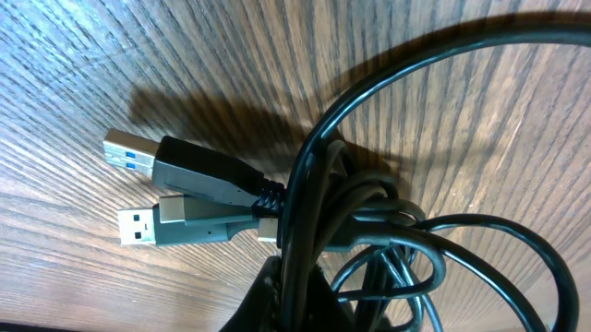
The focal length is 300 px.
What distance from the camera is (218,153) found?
0.09m

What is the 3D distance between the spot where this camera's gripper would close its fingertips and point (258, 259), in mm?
93

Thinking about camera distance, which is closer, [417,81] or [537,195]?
[417,81]

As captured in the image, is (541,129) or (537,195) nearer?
(541,129)

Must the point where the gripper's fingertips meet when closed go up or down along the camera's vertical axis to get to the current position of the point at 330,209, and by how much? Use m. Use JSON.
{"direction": "up", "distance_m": 0.020}

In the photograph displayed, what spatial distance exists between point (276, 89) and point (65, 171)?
0.08 meters

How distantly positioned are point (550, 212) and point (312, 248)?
0.16 meters

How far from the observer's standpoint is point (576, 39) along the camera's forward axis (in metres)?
0.07

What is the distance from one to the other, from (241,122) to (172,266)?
132 mm

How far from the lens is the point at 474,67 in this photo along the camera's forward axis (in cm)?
7.8

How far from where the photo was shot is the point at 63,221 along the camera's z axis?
12.6 cm

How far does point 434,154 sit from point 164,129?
9.1 centimetres

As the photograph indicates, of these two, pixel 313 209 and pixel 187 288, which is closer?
pixel 313 209

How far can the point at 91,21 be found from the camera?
60mm

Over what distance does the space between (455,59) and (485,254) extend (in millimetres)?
189

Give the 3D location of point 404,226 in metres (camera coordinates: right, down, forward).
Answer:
(0.039, 0.021, 0.107)

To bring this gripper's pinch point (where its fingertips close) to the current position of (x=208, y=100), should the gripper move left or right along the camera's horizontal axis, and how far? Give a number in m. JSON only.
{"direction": "left", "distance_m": 0.023}

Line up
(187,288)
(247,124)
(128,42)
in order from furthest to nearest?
(187,288) > (247,124) > (128,42)

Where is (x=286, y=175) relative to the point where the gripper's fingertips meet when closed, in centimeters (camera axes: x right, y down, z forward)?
(-0.3, -3.0, 1.6)

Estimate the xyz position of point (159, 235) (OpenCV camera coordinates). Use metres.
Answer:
(-0.044, 0.022, 0.096)

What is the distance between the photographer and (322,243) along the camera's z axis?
0.283 ft

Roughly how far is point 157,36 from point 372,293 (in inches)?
4.85

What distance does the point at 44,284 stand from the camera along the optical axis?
0.19 m

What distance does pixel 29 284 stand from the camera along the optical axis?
186 millimetres

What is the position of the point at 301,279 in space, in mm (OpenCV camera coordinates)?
(1, 27, 72)

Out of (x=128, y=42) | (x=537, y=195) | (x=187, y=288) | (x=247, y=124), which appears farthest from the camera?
(x=187, y=288)

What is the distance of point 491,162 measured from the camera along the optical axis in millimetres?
116
